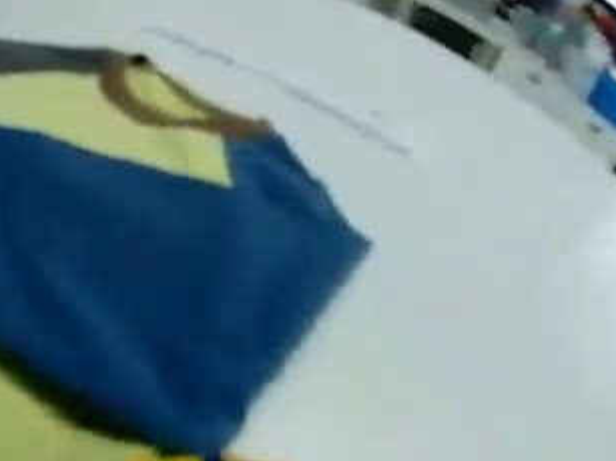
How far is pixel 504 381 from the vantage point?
0.198m

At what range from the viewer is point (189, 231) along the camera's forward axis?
0.184 m

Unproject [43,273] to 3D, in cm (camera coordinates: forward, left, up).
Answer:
(13.8, 10.1, -1.6)

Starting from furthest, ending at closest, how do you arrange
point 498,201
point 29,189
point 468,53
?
point 468,53
point 498,201
point 29,189

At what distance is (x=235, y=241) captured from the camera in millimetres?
189

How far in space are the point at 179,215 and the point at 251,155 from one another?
7.3cm

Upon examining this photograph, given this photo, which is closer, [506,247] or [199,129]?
[199,129]

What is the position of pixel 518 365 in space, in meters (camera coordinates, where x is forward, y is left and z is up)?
(0.211, -0.124, -0.072)

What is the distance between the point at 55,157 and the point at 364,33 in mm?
555

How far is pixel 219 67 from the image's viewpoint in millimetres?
344

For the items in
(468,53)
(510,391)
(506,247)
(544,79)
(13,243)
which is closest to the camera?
(13,243)

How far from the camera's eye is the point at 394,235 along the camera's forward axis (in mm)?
248

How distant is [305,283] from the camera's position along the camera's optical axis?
0.185m

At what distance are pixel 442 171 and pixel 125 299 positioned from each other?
0.905 feet

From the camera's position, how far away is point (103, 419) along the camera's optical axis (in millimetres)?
114

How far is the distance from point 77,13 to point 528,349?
0.505 metres

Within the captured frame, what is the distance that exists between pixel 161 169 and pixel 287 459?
0.154 meters

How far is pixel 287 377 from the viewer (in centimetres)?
15.6

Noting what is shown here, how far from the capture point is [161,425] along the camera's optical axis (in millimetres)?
115

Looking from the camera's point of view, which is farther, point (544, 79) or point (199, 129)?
point (544, 79)

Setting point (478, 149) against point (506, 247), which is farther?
point (478, 149)

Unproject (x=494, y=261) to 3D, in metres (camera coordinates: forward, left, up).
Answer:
(0.273, -0.131, -0.019)

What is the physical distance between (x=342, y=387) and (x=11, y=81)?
0.946 ft
